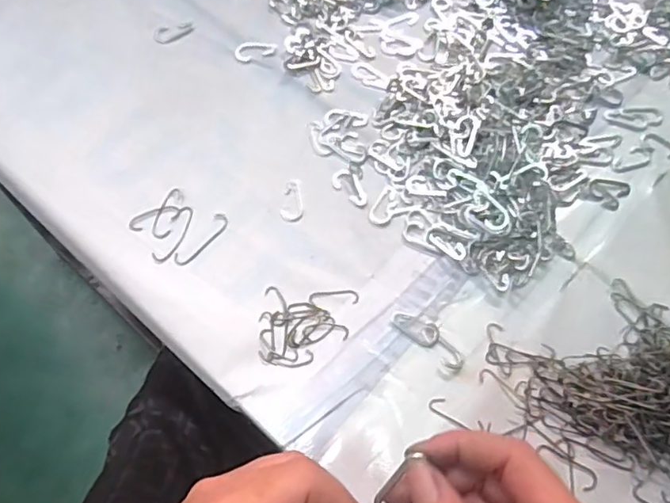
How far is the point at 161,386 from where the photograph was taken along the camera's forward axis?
2.585 feet

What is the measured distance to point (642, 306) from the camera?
0.438m

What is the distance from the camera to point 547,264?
449 millimetres

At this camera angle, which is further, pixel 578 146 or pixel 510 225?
pixel 578 146

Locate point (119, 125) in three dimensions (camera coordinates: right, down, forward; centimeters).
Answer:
(-19.3, -11.2, 49.1)

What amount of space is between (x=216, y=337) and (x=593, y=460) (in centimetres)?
27.4

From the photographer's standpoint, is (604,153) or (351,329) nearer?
(351,329)

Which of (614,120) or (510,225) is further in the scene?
(614,120)

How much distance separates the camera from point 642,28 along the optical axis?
56.4 cm

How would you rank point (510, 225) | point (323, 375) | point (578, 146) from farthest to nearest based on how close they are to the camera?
point (578, 146), point (510, 225), point (323, 375)

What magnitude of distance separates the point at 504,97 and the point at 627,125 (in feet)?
0.372

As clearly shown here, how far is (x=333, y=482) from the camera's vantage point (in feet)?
0.745

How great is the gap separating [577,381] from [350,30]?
36.3 centimetres

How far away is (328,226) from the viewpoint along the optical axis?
17.66 inches

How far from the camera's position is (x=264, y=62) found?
515 millimetres

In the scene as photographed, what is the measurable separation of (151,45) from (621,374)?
1.577 feet

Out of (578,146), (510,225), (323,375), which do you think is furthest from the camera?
(578,146)

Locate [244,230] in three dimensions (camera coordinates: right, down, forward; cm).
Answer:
(-7.3, -1.7, 44.1)

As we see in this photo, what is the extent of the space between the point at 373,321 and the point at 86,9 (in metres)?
0.421

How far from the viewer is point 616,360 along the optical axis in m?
0.413

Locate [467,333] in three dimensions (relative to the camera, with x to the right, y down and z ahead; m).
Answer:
(0.097, 0.061, 0.420)

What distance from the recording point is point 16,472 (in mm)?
1090

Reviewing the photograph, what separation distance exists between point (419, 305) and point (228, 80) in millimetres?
264
